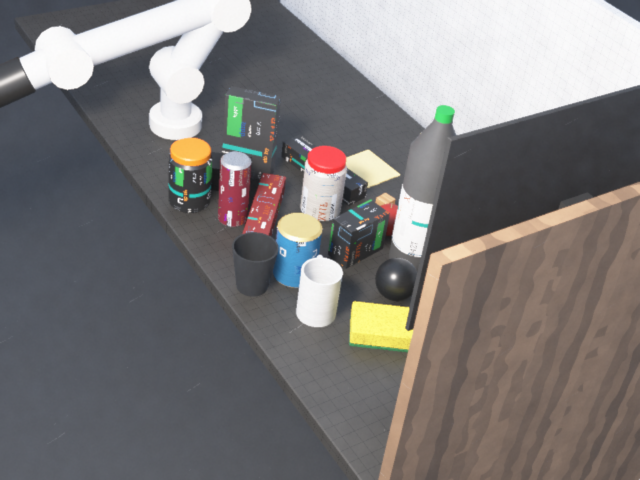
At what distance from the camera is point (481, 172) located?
4.320 ft

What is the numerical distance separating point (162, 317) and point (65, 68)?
1040 mm

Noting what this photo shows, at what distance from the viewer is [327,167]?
1741mm

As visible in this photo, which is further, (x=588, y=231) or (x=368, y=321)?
(x=368, y=321)

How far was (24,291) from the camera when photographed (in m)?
2.664

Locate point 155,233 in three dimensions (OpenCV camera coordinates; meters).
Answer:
(-0.484, -0.019, 2.907)

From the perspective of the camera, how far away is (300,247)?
161.1cm

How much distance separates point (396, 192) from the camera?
191.4 centimetres

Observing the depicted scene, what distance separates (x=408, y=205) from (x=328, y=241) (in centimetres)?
19.0

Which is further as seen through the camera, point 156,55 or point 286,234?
point 156,55

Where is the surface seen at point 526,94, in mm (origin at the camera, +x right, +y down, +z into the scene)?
(407, -287, 1949)

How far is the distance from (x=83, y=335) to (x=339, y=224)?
1122mm

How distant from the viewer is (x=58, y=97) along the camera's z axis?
340.8cm

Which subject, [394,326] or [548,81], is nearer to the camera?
[394,326]

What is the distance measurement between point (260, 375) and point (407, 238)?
0.949 m

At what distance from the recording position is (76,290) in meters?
2.688

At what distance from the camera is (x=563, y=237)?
1153 mm
